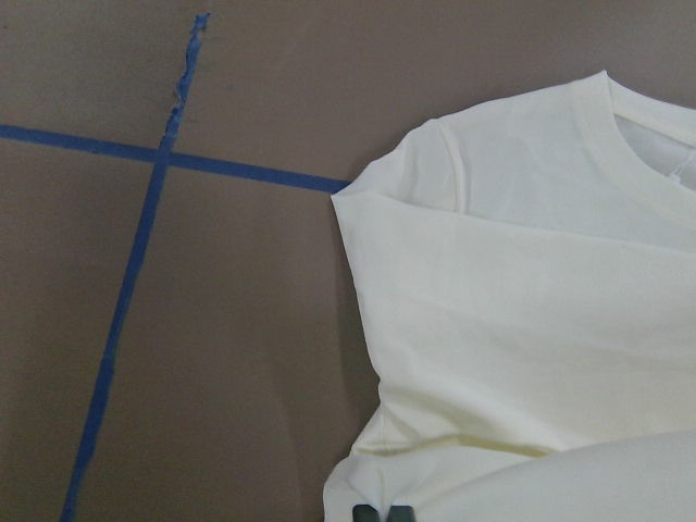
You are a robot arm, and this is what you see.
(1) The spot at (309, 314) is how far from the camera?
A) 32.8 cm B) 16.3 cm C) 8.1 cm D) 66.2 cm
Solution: A
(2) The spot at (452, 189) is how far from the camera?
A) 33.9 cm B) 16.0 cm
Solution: A
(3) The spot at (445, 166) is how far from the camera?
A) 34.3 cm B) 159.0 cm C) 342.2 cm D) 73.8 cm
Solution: A
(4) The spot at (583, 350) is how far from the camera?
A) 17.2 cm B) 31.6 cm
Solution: B
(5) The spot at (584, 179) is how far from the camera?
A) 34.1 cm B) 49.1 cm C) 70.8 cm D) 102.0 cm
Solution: A
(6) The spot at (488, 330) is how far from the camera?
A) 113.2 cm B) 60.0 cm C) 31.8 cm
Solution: C
